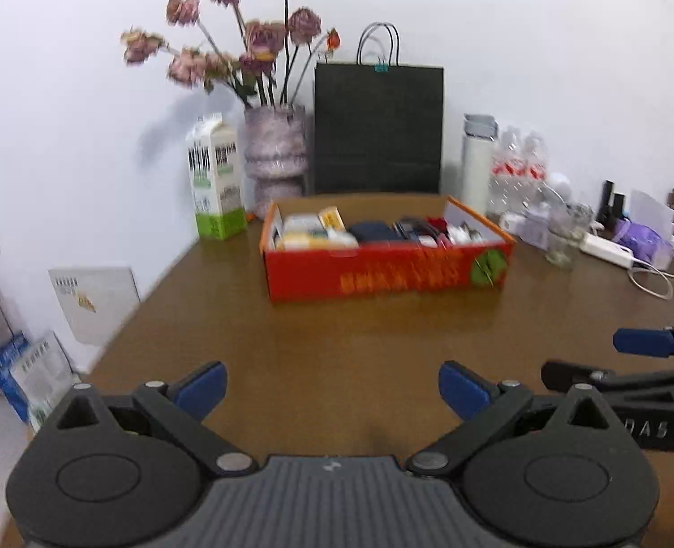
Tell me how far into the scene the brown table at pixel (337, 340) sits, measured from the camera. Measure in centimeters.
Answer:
Around 34.1 cm
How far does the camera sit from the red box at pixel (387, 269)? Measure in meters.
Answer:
Around 0.392 m
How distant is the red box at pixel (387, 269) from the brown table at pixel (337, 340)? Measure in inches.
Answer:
Around 4.2 in
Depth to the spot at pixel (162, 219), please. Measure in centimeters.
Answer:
Around 79.5 cm
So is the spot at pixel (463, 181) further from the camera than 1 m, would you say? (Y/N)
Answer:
N
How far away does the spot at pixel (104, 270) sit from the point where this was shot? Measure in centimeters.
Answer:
Around 86.1 cm
